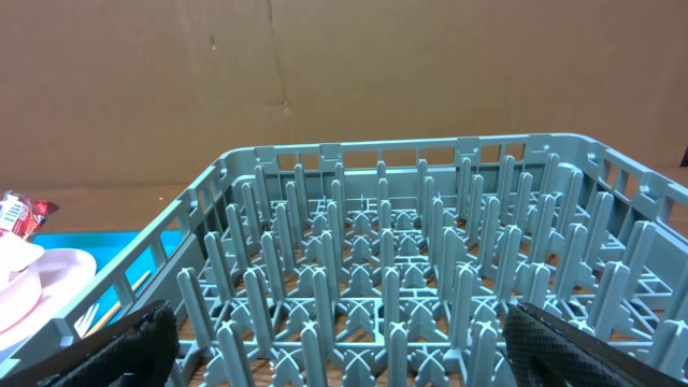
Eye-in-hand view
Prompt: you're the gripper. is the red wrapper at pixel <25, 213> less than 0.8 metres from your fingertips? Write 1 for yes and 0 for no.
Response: 1

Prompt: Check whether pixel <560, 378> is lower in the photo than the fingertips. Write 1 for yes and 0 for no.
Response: 1

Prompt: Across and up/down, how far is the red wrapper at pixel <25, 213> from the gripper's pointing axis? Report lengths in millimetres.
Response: 343 millimetres left, then 105 millimetres down

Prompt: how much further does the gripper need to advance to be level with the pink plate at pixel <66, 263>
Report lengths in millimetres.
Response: 258 millimetres

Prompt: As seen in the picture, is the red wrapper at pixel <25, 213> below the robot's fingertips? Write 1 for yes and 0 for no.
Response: 0

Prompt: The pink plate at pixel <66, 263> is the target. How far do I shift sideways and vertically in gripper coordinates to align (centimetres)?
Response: 32.3 centimetres left, then 17.3 centimetres down

